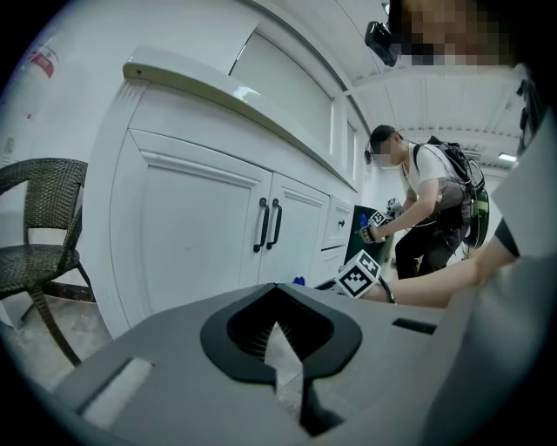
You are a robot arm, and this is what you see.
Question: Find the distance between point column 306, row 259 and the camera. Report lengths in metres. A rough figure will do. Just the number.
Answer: 0.45

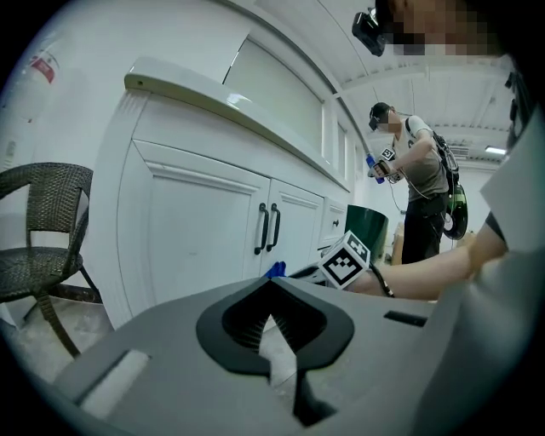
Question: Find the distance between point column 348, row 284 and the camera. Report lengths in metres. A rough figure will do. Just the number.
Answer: 0.19

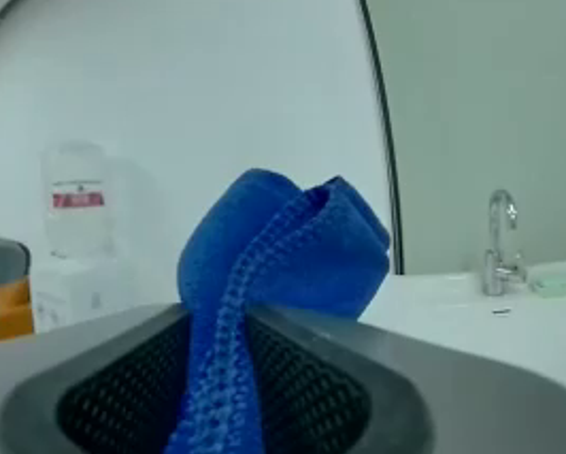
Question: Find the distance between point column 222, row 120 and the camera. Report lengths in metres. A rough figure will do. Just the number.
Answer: 1.06

